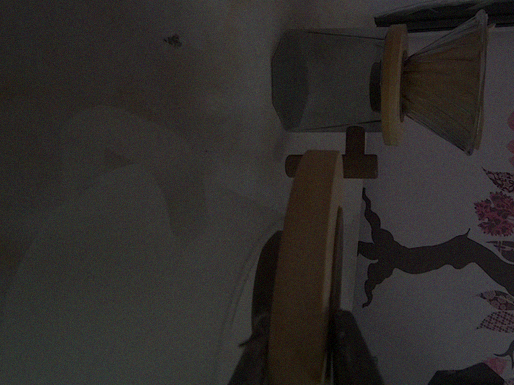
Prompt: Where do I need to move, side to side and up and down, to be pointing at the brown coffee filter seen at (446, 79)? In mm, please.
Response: right 111 millimetres and up 27 millimetres

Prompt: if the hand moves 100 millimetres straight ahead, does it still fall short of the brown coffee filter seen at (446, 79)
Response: yep

